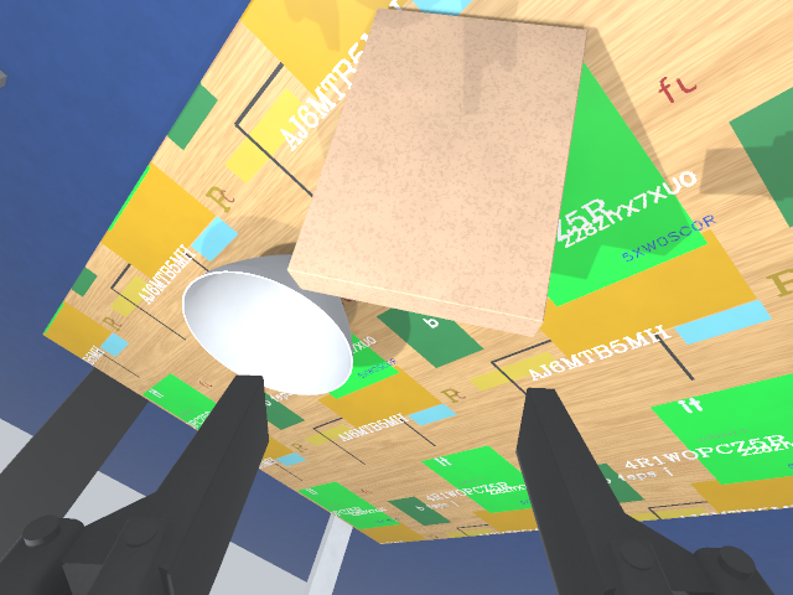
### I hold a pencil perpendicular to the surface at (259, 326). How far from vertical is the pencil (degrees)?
58

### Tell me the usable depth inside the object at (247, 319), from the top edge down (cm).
8.9

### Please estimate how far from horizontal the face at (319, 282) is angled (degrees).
25

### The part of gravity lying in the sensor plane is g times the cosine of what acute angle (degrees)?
43

